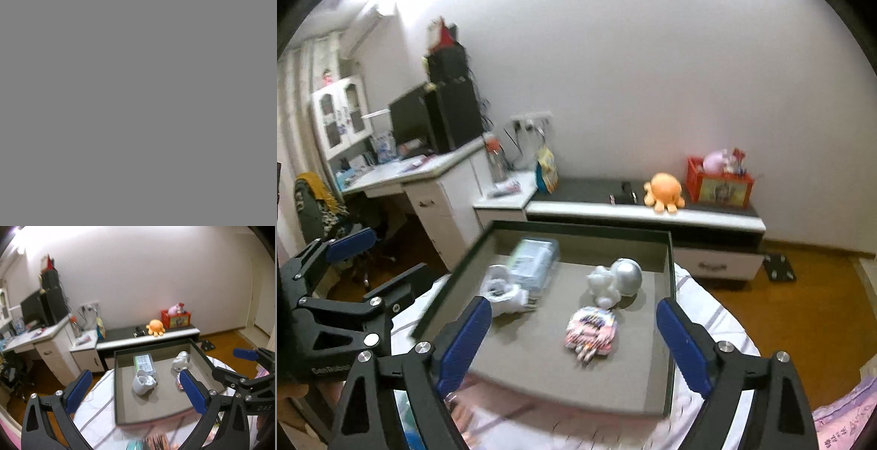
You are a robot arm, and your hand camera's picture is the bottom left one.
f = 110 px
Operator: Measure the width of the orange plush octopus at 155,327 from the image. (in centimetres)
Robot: roughly 17.2 cm
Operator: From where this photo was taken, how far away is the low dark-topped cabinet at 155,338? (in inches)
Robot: It's roughly 40.9 in from the lens.
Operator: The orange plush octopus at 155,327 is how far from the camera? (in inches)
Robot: Around 41.6 in.
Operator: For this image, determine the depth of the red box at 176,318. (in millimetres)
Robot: Looks like 1124 mm.
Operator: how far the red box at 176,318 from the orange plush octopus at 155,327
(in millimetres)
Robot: Close to 295 mm.
